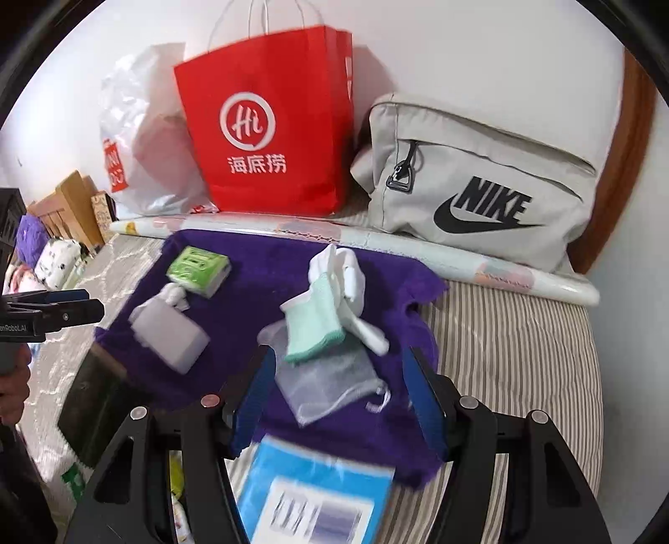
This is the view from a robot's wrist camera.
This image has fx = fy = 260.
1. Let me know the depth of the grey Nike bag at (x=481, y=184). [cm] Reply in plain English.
The grey Nike bag at (x=481, y=184) appears at a camera distance of 23.8 cm.
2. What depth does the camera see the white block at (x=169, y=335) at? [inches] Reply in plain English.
Measured from the camera, the white block at (x=169, y=335) is 8.3 in away.
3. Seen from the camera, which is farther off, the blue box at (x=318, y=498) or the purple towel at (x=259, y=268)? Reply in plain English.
In terms of distance to the camera, between the blue box at (x=318, y=498) and the purple towel at (x=259, y=268) the larger belongs to the purple towel.
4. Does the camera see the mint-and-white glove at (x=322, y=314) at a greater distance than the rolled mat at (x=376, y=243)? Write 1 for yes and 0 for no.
0
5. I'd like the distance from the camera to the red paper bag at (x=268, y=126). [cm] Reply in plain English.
The distance between the lens and the red paper bag at (x=268, y=126) is 27.0 cm.
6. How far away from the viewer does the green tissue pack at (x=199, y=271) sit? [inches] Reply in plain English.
The z-distance from the camera to the green tissue pack at (x=199, y=271) is 10.8 in.
